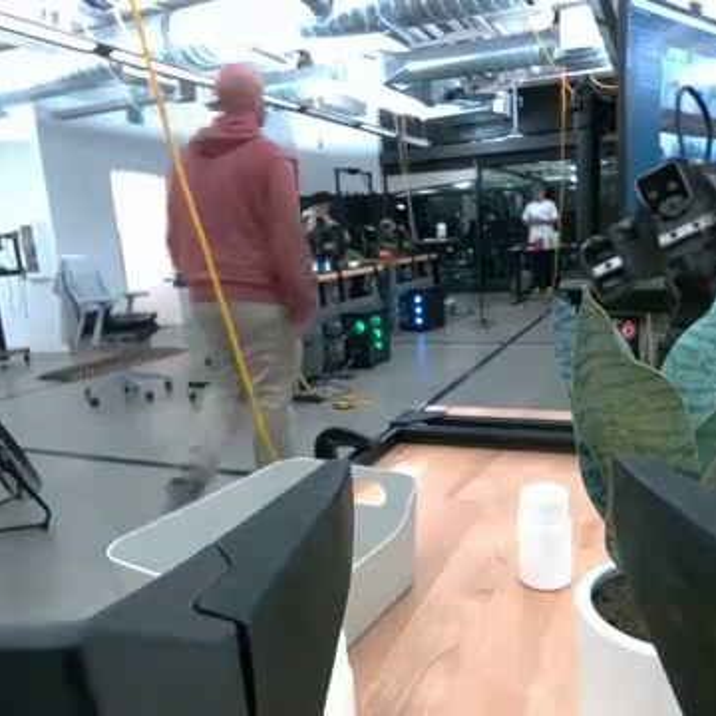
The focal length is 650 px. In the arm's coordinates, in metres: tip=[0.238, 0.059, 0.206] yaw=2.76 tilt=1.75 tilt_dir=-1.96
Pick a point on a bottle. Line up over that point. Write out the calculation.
Bottle: pixel (545, 549)
Where the gripper would land: below the image
Gap right in the image ≈ 0.073 m
Gap up in the image ≈ 0.345 m
Image right, in the arm's axes = (cos(yaw), sin(yaw)) = (cos(2.76), sin(2.76)) = (-0.928, 0.372)
Image up, in the arm's axes = (-sin(yaw), cos(yaw)) = (-0.372, -0.928)
Move = gap right × image right + gap up × image up = 0.073 × (-0.928, 0.372) + 0.345 × (-0.372, -0.928) = (-0.196, -0.293) m
Goal = tip + move = (0.238, 0.059) + (-0.196, -0.293) = (0.042, -0.234) m
Length of the move = √((-0.196)² + (-0.293)²) = 0.353 m
Lined up to begin with (within 0.02 m)? 0.353 ≥ 0.02, so no
